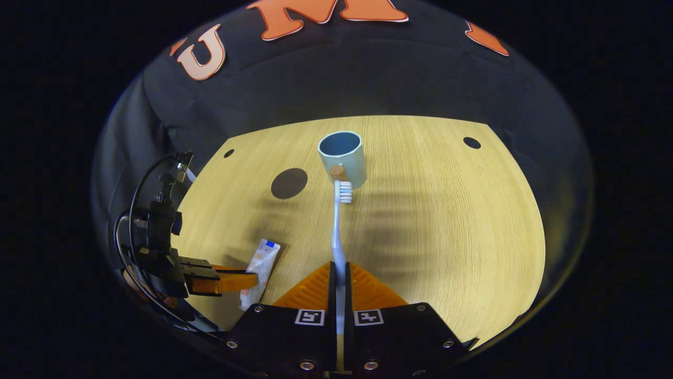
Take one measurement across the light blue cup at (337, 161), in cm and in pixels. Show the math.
Physical span: about 6.7 cm
Endpoints: (323, 164), (363, 157)
Span in the image = sqrt((363 - 323)^2 + (164 - 157)^2) = 41 px
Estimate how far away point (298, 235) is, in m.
0.278
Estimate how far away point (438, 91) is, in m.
0.350
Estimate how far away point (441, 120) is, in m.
0.420
